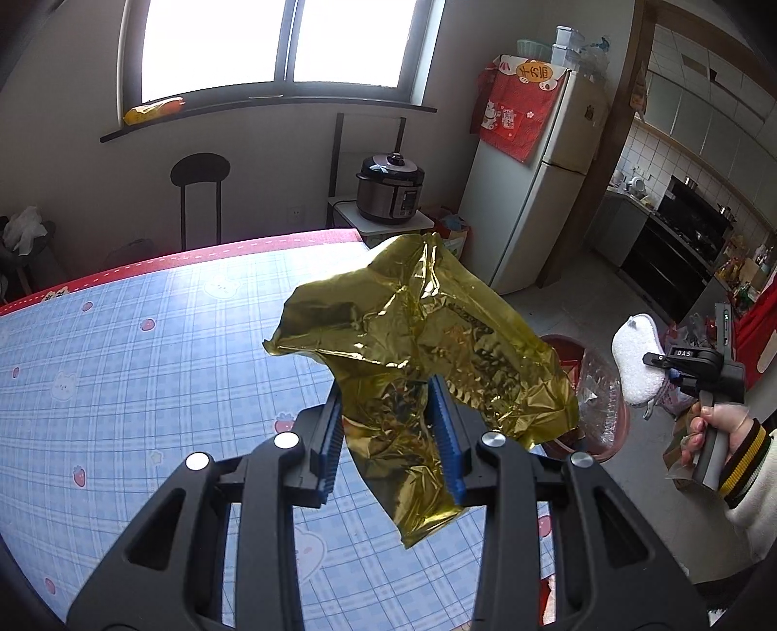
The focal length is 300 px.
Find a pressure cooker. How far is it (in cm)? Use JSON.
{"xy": [389, 180], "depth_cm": 108.8}
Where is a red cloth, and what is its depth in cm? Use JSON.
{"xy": [519, 108], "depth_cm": 111.3}
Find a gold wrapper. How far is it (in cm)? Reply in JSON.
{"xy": [406, 318], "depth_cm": 11.7}
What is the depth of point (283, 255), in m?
0.497
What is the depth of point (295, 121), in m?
1.038
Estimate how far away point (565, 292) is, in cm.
195.1
